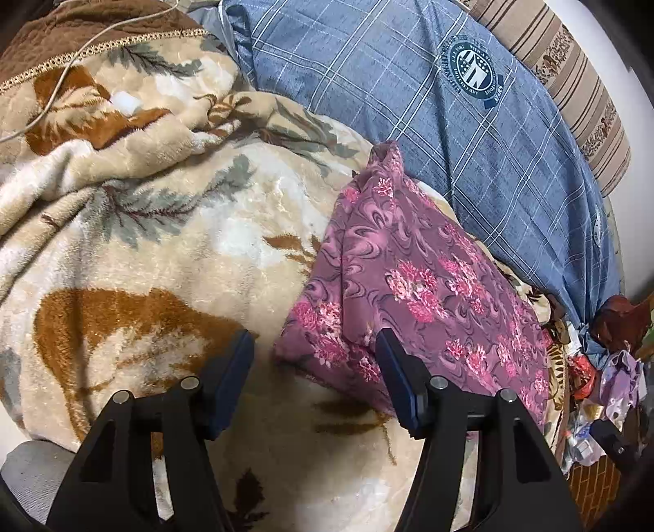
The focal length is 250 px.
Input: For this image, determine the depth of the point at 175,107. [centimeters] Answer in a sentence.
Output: The point at 175,107 lies at roughly 17.0cm from the camera.
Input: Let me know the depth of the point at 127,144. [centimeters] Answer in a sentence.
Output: Along the camera's viewing axis, the point at 127,144 is 13.3cm out.
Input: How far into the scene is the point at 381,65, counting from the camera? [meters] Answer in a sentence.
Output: The estimated depth of the point at 381,65 from the camera is 0.315m.
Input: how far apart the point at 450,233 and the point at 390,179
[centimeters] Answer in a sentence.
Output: A string stretched from the point at 450,233 to the point at 390,179 would measure 11.0cm.
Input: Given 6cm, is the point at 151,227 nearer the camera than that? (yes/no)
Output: No
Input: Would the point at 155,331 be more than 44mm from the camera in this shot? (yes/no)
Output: Yes
